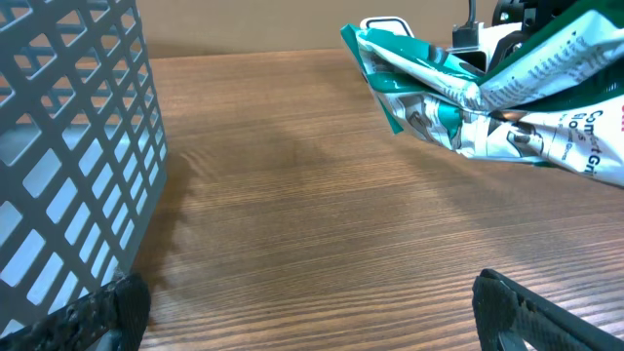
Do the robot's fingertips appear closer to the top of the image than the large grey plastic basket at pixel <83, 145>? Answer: no
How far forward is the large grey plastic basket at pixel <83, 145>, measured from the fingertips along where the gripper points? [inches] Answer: roughly 4.4 inches
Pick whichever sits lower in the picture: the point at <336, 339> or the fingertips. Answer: the point at <336, 339>
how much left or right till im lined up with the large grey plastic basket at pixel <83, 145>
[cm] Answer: left by 14.1 centimeters
